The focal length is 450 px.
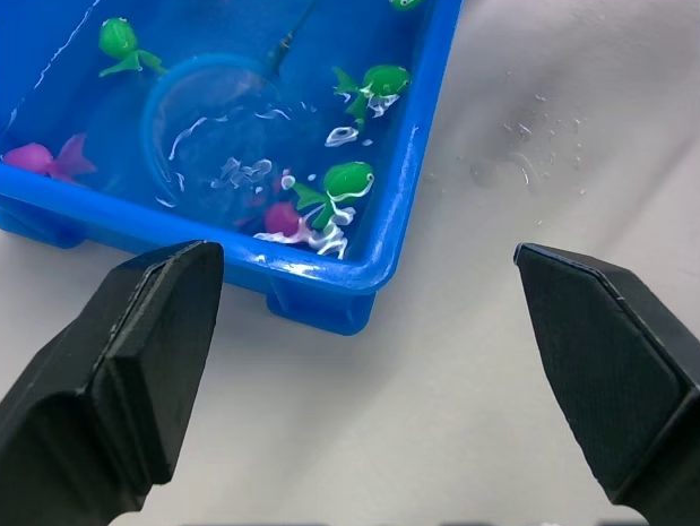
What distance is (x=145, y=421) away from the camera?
6.2cm

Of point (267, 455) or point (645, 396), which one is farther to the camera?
point (267, 455)

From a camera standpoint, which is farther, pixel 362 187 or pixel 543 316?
pixel 362 187

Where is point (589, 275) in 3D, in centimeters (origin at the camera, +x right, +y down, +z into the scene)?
(4.0, 0.2, 7.4)

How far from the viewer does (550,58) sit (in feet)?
0.911

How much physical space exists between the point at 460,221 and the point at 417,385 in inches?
3.39

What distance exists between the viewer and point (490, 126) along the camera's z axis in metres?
0.254

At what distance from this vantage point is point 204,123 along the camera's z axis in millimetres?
213

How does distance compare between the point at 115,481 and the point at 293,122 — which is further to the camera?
the point at 293,122

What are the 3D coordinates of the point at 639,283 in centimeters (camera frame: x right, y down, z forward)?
(4.8, 0.3, 7.2)

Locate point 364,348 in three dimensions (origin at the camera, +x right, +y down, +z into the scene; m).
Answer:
(0.007, 0.039, 0.202)

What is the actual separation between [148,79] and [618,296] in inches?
9.05

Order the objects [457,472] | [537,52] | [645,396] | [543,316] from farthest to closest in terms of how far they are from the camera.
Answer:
[537,52] > [457,472] > [543,316] > [645,396]

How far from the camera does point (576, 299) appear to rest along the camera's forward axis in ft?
0.250

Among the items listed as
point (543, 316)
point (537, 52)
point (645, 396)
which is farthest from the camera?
point (537, 52)

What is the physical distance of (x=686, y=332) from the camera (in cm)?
6.3

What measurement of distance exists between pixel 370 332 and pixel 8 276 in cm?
16.7

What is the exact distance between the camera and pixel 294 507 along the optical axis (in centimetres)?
18.0

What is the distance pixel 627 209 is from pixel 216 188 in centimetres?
21.4

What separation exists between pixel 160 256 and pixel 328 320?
0.121 metres

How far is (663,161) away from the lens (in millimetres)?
250

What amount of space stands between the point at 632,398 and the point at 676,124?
0.269m

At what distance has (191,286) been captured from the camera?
0.078m
